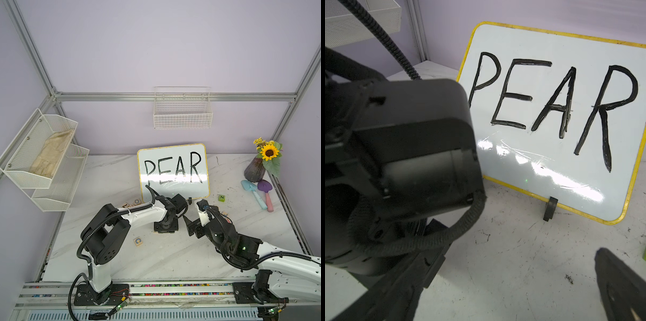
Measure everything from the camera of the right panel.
To line the gripper up with the whiteboard at (x=559, y=112), it needs to move 8.9 centimetres to the right.
Counting only the direction the gripper points, the whiteboard at (x=559, y=112) is ahead of the jaw tips by 25.2 centimetres.
In the camera picture, the jaws need to travel toward the whiteboard at (x=559, y=112) by going up.
